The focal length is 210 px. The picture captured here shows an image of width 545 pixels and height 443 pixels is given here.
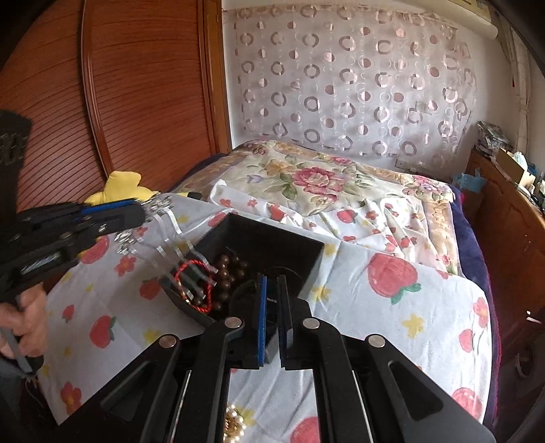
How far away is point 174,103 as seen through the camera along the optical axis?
84.5 cm

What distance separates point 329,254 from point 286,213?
1.496ft

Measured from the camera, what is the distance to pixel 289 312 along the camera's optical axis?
3.43 inches

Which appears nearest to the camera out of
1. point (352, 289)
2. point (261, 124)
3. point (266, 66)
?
point (352, 289)

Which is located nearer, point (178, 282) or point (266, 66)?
point (178, 282)

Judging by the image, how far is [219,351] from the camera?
0.06m

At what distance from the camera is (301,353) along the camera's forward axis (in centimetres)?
7.0

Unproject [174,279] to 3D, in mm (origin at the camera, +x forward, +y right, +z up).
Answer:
(199, -101, -52)

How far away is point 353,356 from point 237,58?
7.734ft

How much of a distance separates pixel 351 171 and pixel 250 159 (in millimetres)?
567

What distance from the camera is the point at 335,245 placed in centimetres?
29.1

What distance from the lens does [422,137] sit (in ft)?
4.46

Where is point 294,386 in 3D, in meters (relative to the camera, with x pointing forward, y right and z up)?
(0.155, 0.022, -0.146)

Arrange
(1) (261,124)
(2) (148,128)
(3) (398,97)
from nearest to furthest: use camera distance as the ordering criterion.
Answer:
(2) (148,128), (3) (398,97), (1) (261,124)

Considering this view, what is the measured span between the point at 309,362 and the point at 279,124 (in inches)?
84.60

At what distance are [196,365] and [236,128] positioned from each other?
2.39m

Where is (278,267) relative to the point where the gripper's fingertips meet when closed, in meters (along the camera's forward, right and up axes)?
(0.121, 0.007, -0.009)

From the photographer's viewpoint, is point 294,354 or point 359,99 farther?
point 359,99

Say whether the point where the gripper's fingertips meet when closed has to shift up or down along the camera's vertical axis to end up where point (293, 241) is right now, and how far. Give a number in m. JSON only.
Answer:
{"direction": "up", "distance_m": 0.024}

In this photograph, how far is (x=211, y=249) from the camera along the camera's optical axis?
0.25 metres

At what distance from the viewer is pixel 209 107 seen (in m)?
1.08

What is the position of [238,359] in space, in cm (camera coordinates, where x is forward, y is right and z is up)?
(6.5, -1.2, -4.7)

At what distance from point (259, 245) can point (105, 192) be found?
1.985ft

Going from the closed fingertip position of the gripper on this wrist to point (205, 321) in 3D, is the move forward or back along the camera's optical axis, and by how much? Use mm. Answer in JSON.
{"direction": "forward", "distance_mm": 45}

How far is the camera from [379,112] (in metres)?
1.44

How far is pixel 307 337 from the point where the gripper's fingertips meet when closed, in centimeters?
5.6

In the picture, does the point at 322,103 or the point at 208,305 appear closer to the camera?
the point at 208,305
